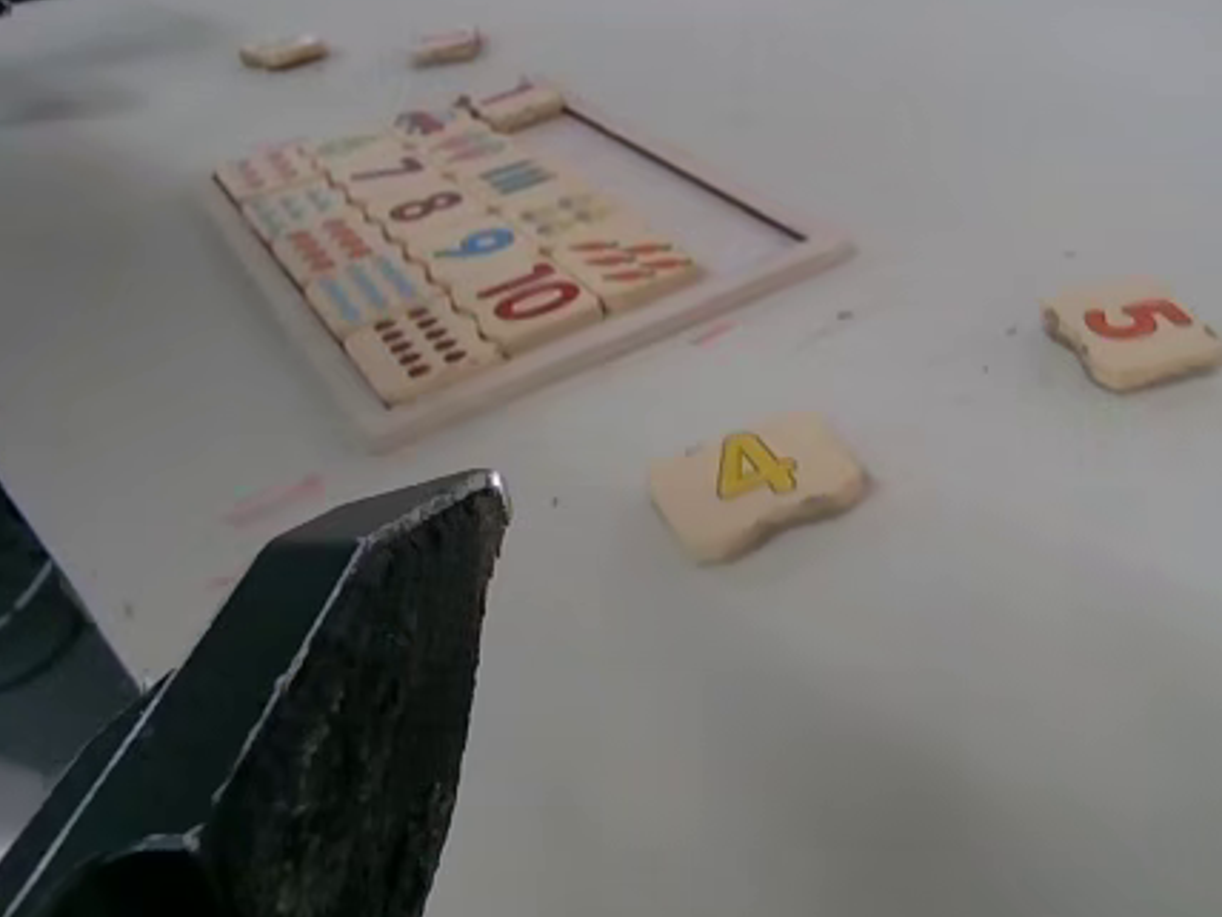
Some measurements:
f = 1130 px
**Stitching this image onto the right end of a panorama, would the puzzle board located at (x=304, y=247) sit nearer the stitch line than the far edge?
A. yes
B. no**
A

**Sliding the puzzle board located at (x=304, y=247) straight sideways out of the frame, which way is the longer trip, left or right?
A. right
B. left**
A

